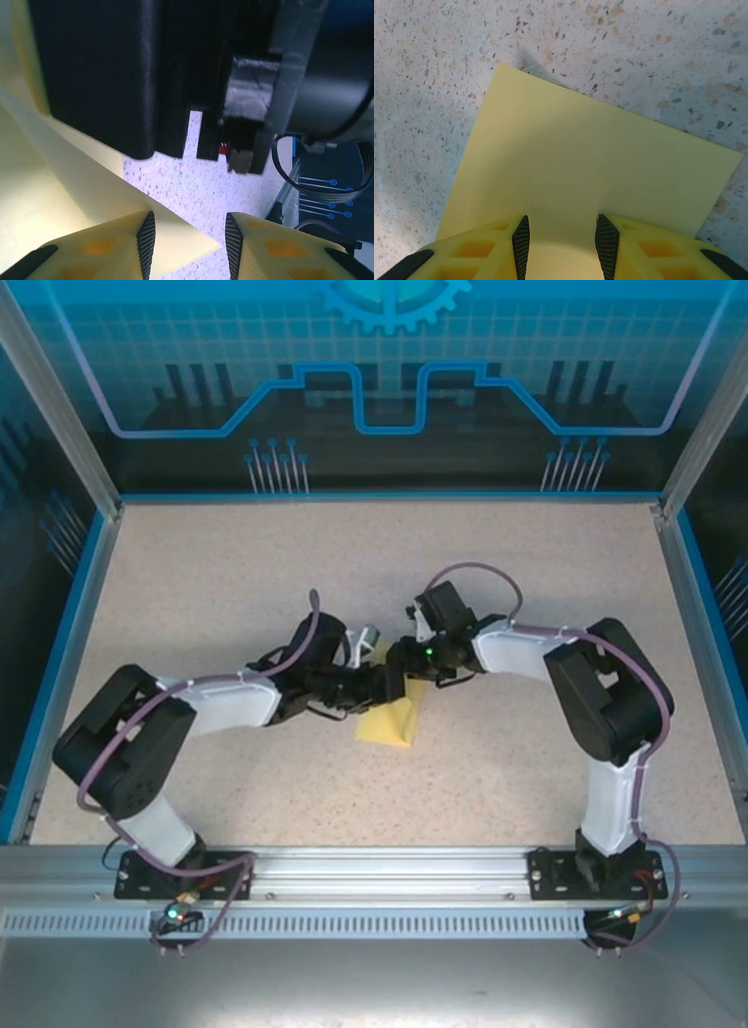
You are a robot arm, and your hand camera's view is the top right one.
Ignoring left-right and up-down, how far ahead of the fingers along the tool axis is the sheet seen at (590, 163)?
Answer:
1.0 cm
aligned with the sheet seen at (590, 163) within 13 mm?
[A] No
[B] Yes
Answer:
A
